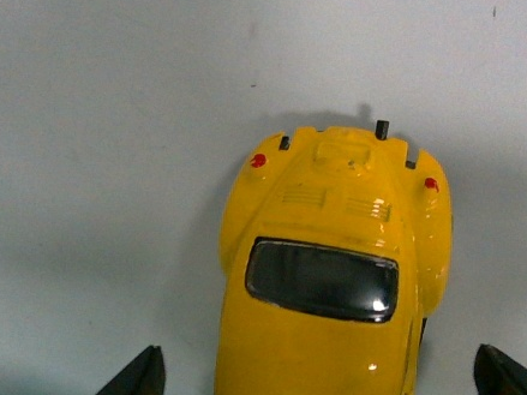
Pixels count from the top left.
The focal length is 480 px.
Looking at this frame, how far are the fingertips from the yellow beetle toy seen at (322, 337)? I estimate 0.9 inches.
